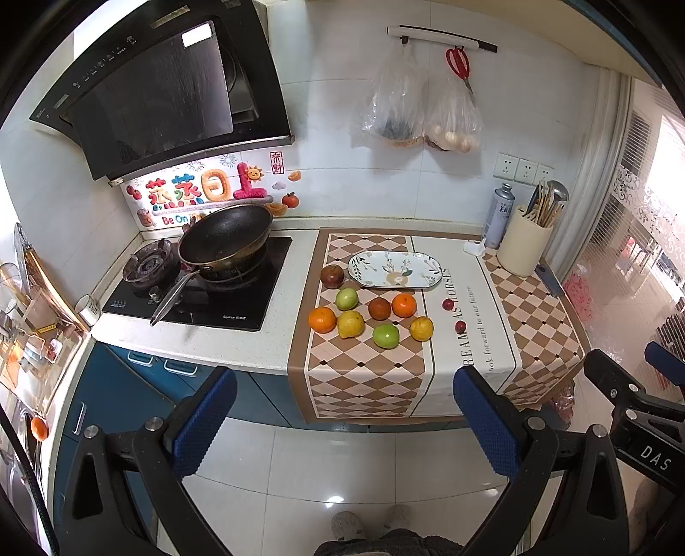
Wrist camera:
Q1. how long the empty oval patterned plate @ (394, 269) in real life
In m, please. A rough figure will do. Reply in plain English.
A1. The span of the empty oval patterned plate @ (394, 269) along its longest direction is 0.29m.

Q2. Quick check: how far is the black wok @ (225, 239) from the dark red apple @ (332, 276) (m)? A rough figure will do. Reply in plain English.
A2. distance from the black wok @ (225, 239) to the dark red apple @ (332, 276) is roughly 0.40m

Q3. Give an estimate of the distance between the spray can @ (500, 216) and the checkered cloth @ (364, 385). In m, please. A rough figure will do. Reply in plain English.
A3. Taking depth into account, the spray can @ (500, 216) and the checkered cloth @ (364, 385) are 0.71m apart.

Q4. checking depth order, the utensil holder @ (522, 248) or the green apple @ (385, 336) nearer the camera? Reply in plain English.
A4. Looking at the utensil holder @ (522, 248) and the green apple @ (385, 336), what sits nearer the lens is the green apple.

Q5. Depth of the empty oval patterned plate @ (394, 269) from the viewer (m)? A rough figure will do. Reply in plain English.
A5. The depth at the empty oval patterned plate @ (394, 269) is 0.77m.

